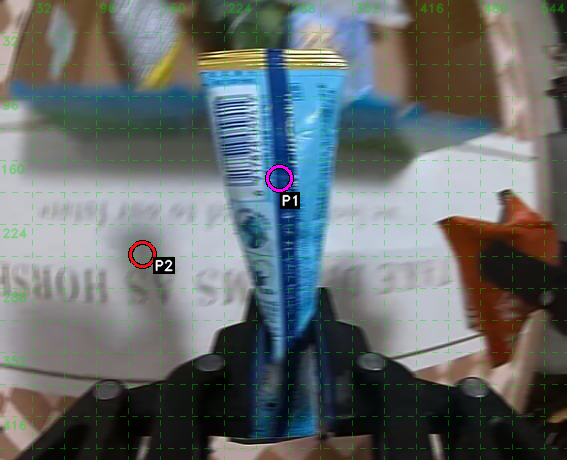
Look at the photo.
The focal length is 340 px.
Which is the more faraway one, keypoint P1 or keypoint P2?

Keypoint P2

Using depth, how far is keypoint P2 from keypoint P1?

Approximately 19.7 cm

